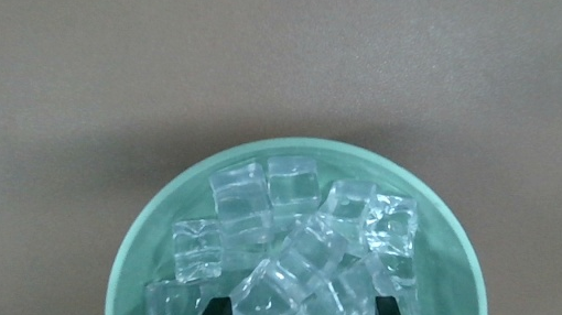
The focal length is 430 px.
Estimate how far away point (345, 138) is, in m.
0.198
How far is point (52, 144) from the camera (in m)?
0.195
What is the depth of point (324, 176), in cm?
16.5
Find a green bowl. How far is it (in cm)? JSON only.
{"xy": [446, 268], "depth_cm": 16.4}
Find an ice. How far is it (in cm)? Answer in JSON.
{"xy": [244, 209], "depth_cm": 16.7}
